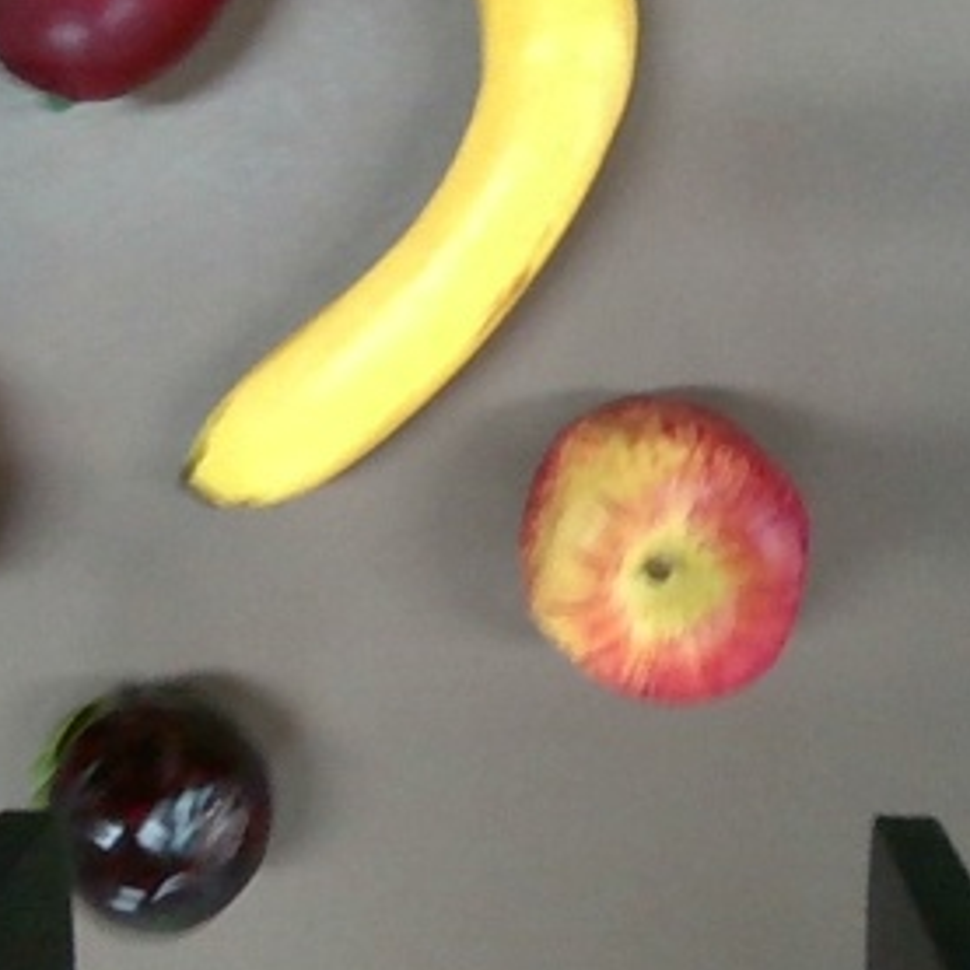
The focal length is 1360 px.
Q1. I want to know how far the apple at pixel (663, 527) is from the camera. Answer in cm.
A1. Somewhere near 31 cm.

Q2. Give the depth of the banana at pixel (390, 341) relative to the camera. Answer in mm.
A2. Its depth is about 330 mm.

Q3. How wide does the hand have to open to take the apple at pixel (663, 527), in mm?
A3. Looks like 69 mm.

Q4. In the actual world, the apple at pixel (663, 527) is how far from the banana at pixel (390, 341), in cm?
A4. I'd say 8 cm.

